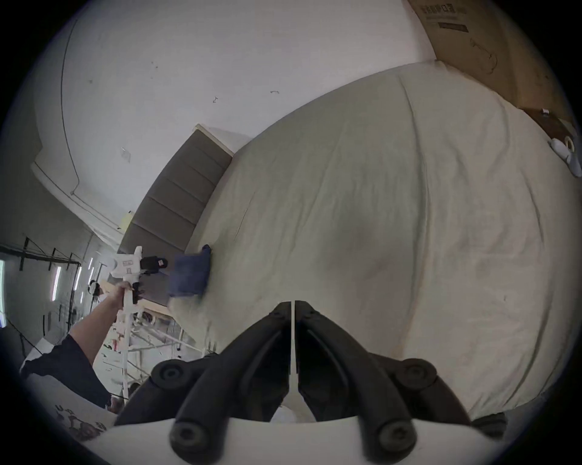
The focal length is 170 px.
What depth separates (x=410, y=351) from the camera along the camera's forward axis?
0.141 meters

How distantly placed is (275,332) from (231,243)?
0.475 meters

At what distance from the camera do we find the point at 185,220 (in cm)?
86.9

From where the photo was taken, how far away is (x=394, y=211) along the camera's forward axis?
24.4 centimetres

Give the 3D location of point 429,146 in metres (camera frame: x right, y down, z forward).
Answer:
(0.275, -0.172, 0.240)

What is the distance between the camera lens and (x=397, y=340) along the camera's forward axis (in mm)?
159

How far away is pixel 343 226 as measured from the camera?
0.966 ft

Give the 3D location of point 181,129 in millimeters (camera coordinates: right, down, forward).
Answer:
(-877, -833, 1035)

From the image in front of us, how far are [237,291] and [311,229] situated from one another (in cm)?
23.2

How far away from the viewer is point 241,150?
1.127 meters

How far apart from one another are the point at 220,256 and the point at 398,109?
70.5cm

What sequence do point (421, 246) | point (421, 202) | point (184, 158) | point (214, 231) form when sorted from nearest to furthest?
point (421, 246) → point (421, 202) → point (214, 231) → point (184, 158)

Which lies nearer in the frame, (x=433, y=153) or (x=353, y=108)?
(x=433, y=153)

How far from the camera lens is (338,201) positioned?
1.073ft

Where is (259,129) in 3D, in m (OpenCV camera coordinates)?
(-0.219, -0.707, 1.028)

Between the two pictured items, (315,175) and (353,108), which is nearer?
(315,175)

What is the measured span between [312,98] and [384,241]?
0.956 metres

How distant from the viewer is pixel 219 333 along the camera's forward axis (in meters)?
0.362

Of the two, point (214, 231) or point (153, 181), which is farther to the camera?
point (153, 181)

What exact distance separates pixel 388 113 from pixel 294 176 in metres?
0.338

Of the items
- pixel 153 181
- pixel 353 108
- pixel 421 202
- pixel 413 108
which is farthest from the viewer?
pixel 153 181

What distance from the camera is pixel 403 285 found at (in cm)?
18.8

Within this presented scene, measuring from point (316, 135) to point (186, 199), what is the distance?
2.653ft
